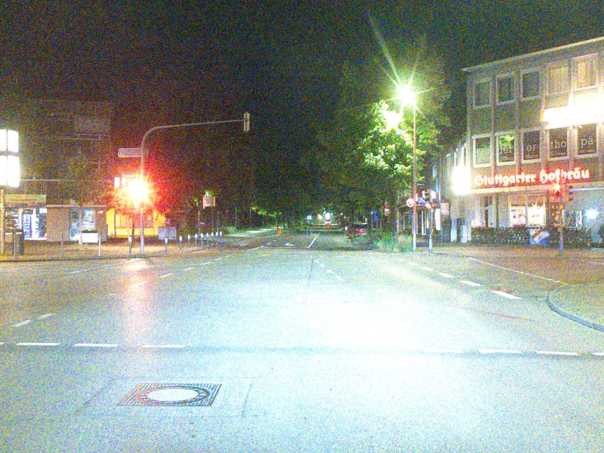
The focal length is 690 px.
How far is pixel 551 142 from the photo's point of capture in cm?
4437

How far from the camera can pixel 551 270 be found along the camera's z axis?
73.1 ft

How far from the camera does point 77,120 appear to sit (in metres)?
52.2

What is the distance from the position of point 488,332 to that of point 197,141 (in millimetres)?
50115

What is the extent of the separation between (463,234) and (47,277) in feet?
111

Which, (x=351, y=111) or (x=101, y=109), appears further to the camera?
(x=101, y=109)

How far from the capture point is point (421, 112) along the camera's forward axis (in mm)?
39430

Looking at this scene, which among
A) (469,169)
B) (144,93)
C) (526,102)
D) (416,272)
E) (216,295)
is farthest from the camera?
(144,93)

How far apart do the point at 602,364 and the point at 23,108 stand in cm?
4336

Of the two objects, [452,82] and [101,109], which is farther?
[101,109]

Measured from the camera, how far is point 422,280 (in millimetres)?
18821

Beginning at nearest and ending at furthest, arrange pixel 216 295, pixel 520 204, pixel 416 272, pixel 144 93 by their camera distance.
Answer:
pixel 216 295, pixel 416 272, pixel 520 204, pixel 144 93

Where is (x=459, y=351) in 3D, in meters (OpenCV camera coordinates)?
(1.92, 1.45, 8.36)

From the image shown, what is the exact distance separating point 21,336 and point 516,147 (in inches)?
1318

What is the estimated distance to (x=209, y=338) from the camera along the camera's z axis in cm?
902

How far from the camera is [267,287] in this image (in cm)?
1635

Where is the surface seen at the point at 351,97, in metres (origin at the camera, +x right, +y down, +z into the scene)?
(2.98, -7.35, 41.09)

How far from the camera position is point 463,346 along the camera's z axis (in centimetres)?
864

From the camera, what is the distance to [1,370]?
22.9ft

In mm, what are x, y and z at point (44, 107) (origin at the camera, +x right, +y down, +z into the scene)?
(-19162, -8420, 51375)

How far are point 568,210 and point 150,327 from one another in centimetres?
3284

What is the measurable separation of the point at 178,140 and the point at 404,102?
77.6 feet
